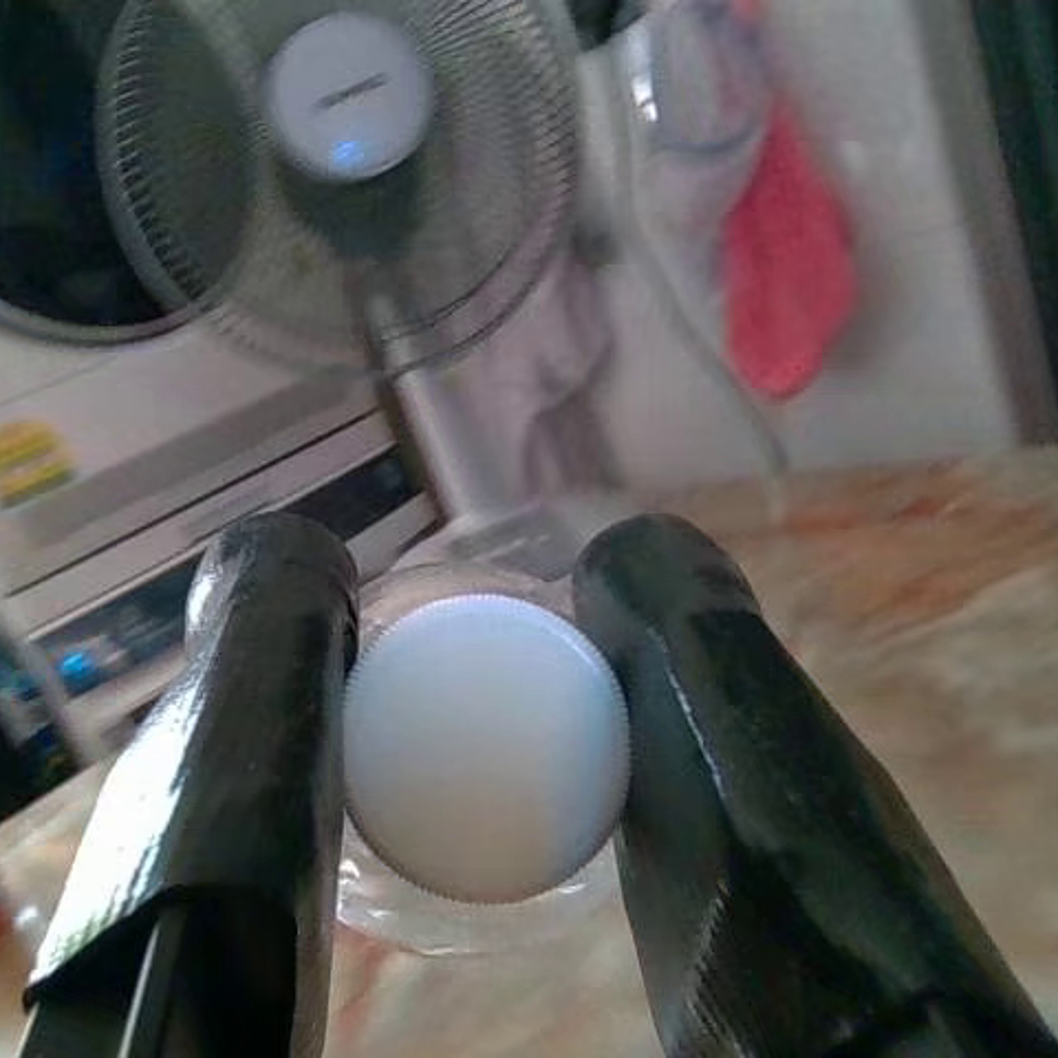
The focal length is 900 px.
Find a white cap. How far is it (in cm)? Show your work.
Location: (486, 748)
Endpoints: (487, 594), (487, 902)
Size in the image = 902 - 594 = 308 px
Physical size ≈ 2.7 cm
Distance from the camera = focal length * physical size / size in the image = 900 * 2.7 / 308 = 7.9 cm
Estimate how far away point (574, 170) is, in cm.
66.5
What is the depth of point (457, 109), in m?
0.644
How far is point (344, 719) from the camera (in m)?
0.080
